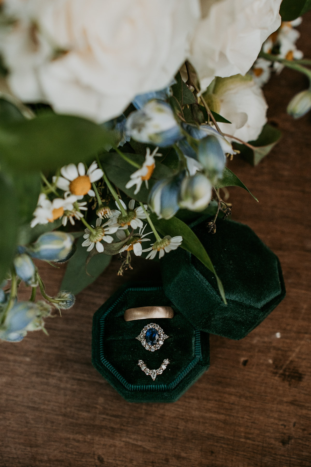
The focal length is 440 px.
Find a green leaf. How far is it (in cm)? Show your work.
Pixel: (187, 242)
Opposite edges: (154, 214), (225, 303)
Apparent size = √((225 - 154)² + (303 - 214)²) = 114 px
Actual size ≈ 4.1 cm
Depth = focal length · actual size / apparent size = 440 · 4.1 / 114 = 15.8 cm
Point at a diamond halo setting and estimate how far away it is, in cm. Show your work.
Pixel: (152, 336)
Opposite edges: (143, 346), (160, 327)
Apparent size = √((160 - 143)² + (346 - 327)²) = 25 px
Actual size ≈ 1.2 cm
Depth = focal length · actual size / apparent size = 440 · 1.2 / 25 = 21.1 cm
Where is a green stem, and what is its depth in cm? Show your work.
Pixel: (111, 189)
Opposite edges: (96, 156), (125, 215)
Apparent size = √((125 - 96)² + (215 - 156)²) = 66 px
Actual size ≈ 2.2 cm
Depth = focal length · actual size / apparent size = 440 · 2.2 / 66 = 14.7 cm
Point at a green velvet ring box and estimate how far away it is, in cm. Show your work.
Pixel: (235, 276)
Opposite edges: (162, 272), (285, 289)
Apparent size = √((285 - 162)² + (289 - 272)²) = 124 px
Actual size ≈ 5.4 cm
Depth = focal length · actual size / apparent size = 440 · 5.4 / 124 = 19.2 cm
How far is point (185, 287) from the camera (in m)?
0.186
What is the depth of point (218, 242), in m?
0.192
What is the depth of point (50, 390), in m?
0.221
